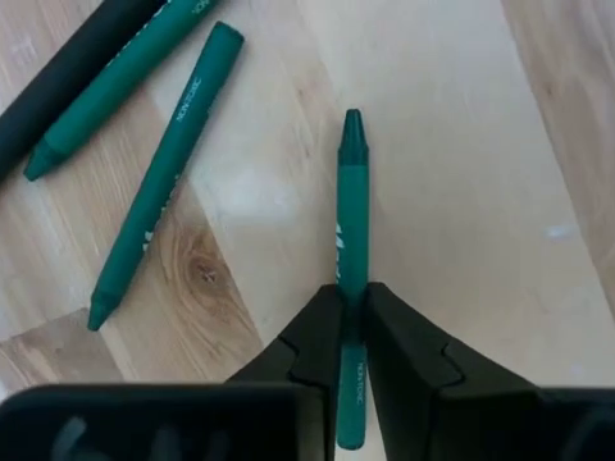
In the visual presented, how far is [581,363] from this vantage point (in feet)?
0.321

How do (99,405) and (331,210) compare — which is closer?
(99,405)

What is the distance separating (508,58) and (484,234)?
0.126 ft

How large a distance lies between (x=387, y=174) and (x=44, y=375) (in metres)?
0.107

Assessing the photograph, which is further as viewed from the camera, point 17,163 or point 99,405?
point 17,163

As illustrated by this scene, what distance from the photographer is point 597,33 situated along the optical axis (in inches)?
3.28

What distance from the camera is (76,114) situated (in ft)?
0.314

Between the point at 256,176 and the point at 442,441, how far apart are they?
0.216ft

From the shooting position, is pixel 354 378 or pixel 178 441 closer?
pixel 178 441

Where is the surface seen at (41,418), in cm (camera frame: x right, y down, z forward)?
(-2.3, 1.6, 3.5)

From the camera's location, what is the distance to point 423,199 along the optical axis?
9.4 centimetres

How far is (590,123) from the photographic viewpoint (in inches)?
3.42

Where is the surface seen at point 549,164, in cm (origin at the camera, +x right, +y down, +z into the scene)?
(5.3, -1.5, 9.0)

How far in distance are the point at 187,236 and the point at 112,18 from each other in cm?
5.0

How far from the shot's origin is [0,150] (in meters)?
0.099

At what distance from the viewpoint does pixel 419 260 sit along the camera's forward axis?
0.097 metres

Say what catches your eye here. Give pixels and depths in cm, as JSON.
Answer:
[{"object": "dark marker", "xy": [46, 90], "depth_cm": 9.5}]

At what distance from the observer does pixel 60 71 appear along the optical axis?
9.4 centimetres
